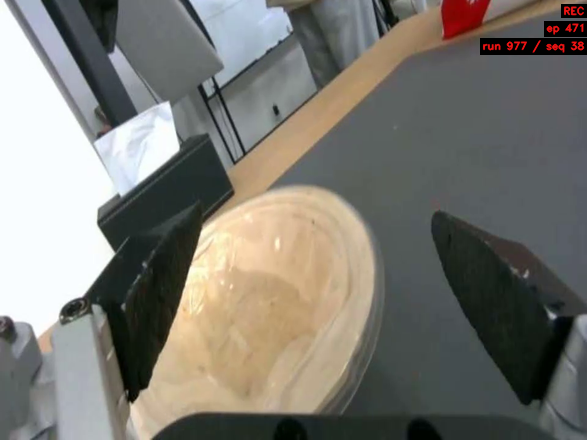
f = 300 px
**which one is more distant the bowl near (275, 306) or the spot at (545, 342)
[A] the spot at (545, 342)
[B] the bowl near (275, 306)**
B

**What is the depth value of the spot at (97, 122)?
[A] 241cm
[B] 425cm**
A

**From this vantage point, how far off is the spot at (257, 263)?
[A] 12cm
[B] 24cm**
B

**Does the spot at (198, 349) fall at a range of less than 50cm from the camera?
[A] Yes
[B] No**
A

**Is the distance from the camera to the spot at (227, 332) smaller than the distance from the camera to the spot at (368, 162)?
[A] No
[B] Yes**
B

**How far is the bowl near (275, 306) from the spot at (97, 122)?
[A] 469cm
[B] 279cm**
B

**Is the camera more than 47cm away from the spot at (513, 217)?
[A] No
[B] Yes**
A

